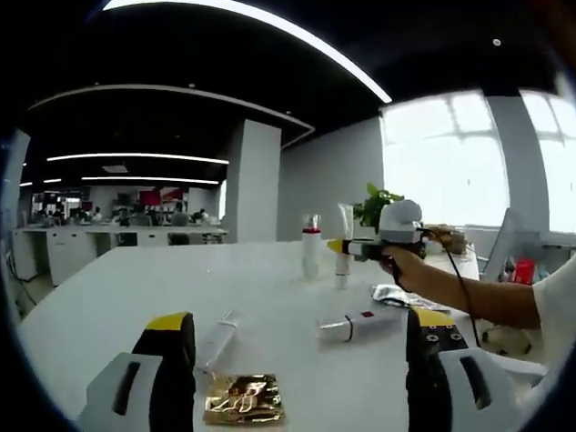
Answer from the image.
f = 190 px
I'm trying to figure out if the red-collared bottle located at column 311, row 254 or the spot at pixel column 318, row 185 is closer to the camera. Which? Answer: Should be the red-collared bottle located at column 311, row 254.
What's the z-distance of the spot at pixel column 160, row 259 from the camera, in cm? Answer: I'd estimate 57.3 centimeters.
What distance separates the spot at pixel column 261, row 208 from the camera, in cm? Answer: 301.7 centimeters from the camera.
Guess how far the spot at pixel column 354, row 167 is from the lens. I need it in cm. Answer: About 276.0 centimeters.
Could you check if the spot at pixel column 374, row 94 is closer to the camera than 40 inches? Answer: nope
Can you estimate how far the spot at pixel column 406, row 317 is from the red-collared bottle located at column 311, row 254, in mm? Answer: About 279 millimeters apart.
